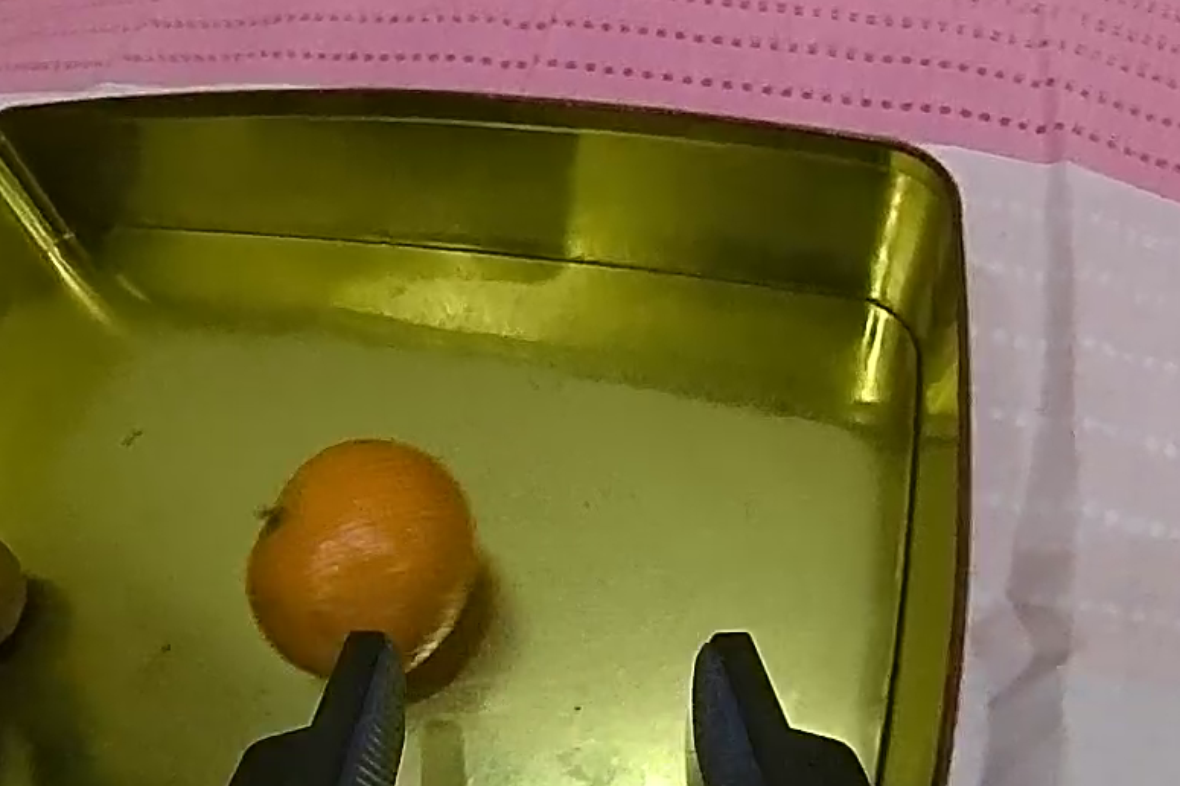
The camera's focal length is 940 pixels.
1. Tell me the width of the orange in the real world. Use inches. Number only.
1.4
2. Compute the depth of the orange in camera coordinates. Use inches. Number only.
5.6
